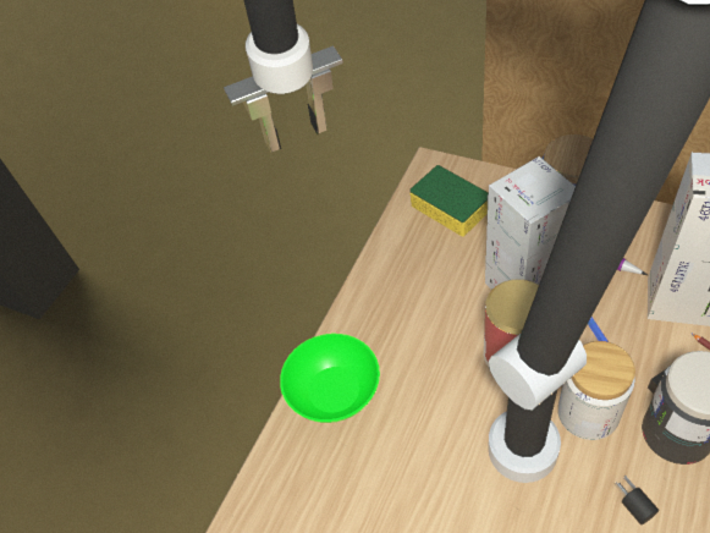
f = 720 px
How far does the camera sit from the bowl located at (330, 378), in cm? A rough figure will do.
That's 88cm.
What is the depth value of the jar located at (598, 391), in cm? A rough figure will do.
It's 71cm away.
Depth-wise, which is further back, the point at (329, 65) or the point at (650, 131)?
The point at (329, 65).
What's the z-distance of the point at (434, 517) from the camera, in cm? A rough figure will do.
Roughly 76cm.
Distance, the point at (528, 12) to the bowl located at (330, 378), in cm? A rough figure will do.
Estimated: 76cm.
Which is nearer in depth, the point at (653, 295) or the point at (528, 12)?
The point at (653, 295) is nearer the lens.
From where this photo was taken, how far away is the point at (559, 402), in cm? A rough figure will do.
Around 80cm.
